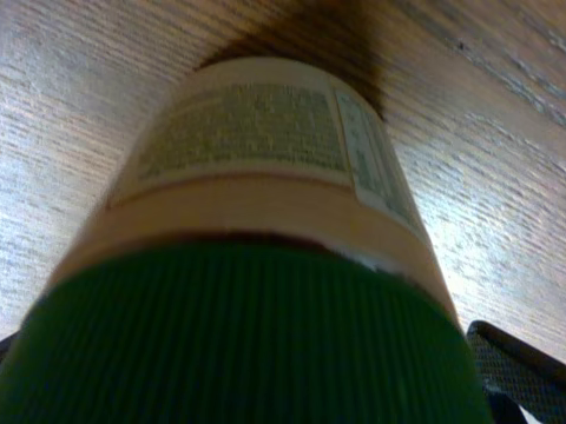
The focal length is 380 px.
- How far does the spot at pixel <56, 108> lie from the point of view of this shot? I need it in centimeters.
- about 9.8cm
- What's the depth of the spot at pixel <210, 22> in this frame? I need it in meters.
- about 0.084m
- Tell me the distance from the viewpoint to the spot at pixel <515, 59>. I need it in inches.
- about 3.4in
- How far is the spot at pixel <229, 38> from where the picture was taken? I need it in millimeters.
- about 86mm
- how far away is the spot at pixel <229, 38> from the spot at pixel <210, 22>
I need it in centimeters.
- about 0.5cm
